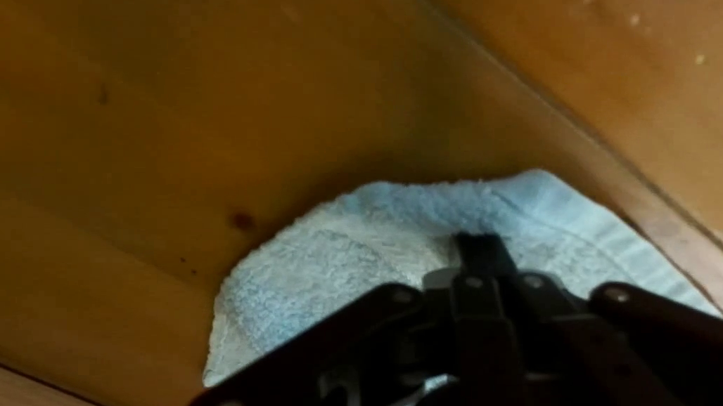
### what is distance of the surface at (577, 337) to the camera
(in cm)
about 9.6 cm

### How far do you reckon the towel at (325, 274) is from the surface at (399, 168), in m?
about 0.050 m

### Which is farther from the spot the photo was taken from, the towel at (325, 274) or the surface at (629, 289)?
the towel at (325, 274)

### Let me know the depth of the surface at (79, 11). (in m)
about 0.139 m

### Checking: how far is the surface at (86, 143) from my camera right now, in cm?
about 17.3 cm

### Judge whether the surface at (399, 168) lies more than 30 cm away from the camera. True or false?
false

